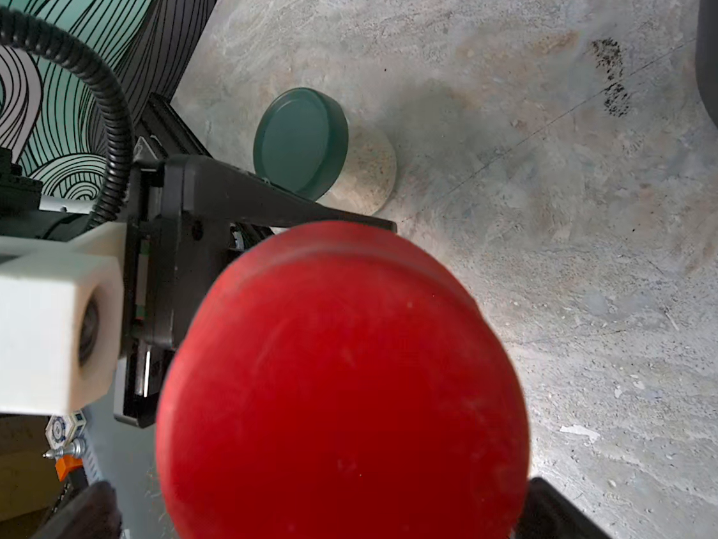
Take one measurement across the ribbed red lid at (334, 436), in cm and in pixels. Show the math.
Physical span ≈ 6.0 cm
Opposite edges: (179, 535), (495, 334)
Span in the image = √((495 - 179)² + (535 - 334)²) = 375 px
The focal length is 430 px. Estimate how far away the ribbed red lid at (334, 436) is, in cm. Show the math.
Depth = focal length · physical span / span in the image = 430 · 6.0 / 375 = 6.9 cm
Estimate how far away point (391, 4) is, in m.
0.421
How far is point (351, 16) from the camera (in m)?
0.450
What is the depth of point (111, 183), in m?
0.163
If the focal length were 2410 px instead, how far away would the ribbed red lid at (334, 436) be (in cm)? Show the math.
Depth = focal length · physical span / span in the image = 2410 · 6.0 / 375 = 38.6 cm
